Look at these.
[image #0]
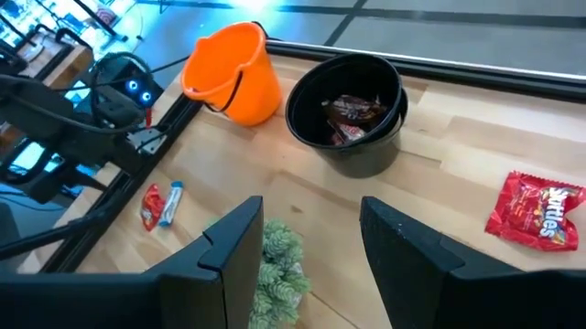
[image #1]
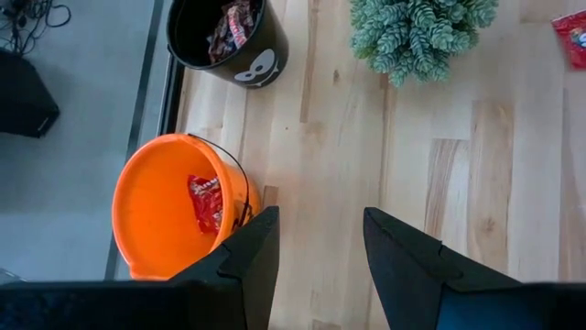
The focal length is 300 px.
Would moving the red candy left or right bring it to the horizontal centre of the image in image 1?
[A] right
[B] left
A
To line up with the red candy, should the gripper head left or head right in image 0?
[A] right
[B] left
A
